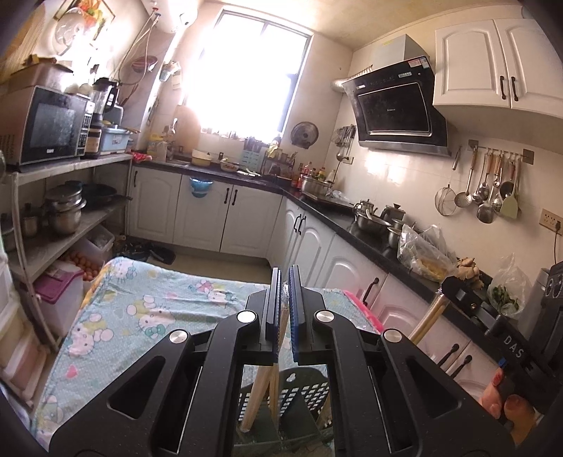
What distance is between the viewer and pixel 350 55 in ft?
6.592

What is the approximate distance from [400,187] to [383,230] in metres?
0.588

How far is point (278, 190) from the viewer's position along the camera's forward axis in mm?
1746

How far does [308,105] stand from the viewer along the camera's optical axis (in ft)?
6.927

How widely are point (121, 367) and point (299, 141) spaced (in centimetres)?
230.3

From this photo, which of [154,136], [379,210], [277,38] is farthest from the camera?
[277,38]

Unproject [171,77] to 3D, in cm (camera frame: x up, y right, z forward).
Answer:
(143.7, -106.8, 156.1)

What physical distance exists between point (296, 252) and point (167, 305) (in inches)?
40.94

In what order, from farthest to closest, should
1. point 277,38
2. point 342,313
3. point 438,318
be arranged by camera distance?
point 277,38
point 342,313
point 438,318

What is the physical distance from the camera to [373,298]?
71.3cm

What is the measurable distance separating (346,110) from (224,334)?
2506 mm

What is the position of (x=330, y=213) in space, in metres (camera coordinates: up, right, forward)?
(0.064, 0.279, 1.210)

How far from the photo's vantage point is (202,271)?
1577 mm

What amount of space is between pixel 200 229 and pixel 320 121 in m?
1.685

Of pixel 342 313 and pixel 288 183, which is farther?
pixel 288 183

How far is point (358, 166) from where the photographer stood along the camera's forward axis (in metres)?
1.794

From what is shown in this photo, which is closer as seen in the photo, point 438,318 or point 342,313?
point 438,318

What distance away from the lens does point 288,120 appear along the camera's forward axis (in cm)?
211.0

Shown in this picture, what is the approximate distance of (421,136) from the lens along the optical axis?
1.036m

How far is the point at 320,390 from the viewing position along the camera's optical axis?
9.29 inches

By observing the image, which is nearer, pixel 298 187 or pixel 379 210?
pixel 379 210

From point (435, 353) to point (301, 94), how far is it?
7.982 feet

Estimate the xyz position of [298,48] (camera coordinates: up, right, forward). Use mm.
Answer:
(2092, 214, 1945)
